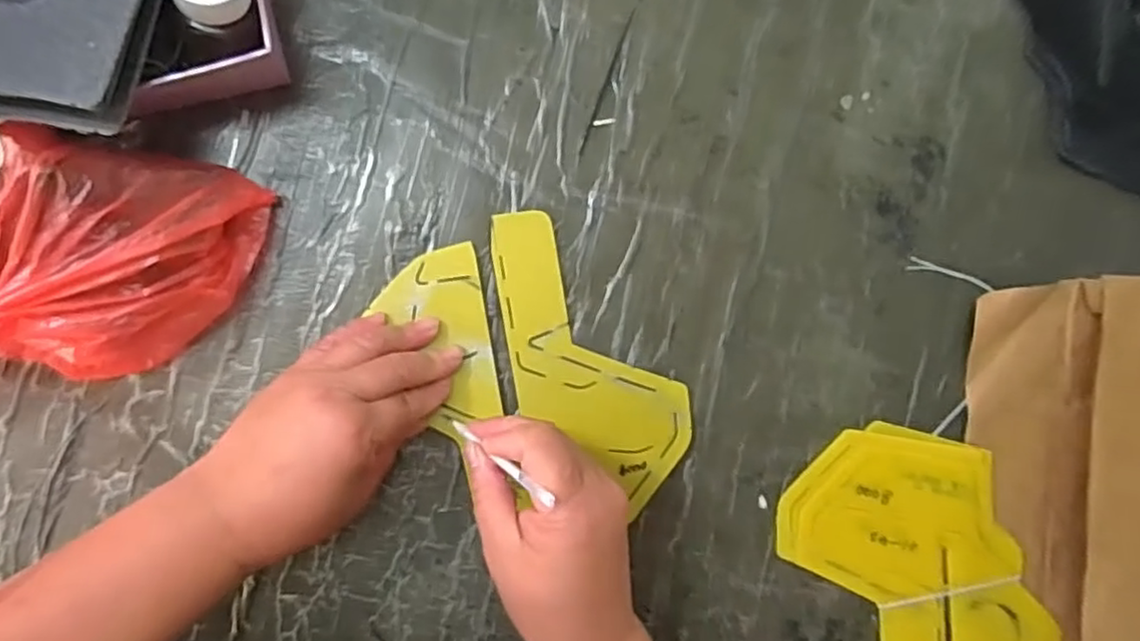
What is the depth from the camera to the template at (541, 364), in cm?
40.4
